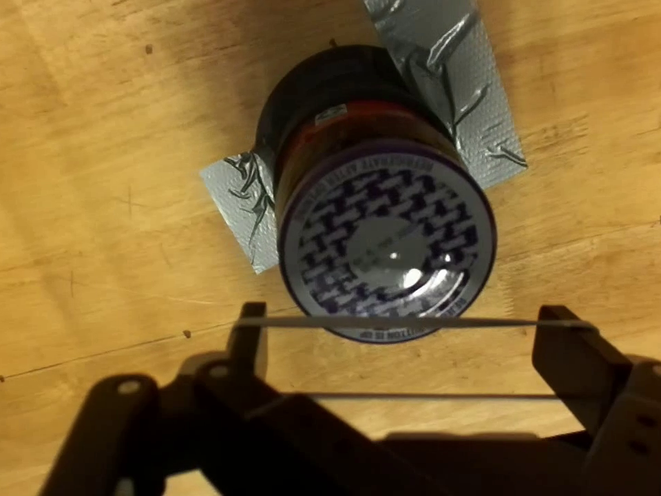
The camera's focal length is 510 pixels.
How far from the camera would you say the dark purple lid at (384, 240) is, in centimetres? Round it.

Around 16 centimetres.

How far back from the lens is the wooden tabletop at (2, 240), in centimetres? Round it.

Around 29 centimetres.

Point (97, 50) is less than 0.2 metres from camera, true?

No.

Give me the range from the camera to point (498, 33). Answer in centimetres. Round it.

Around 25 centimetres.

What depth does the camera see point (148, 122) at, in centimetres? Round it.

Around 26 centimetres.

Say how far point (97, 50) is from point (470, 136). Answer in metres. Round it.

Around 0.20 metres.

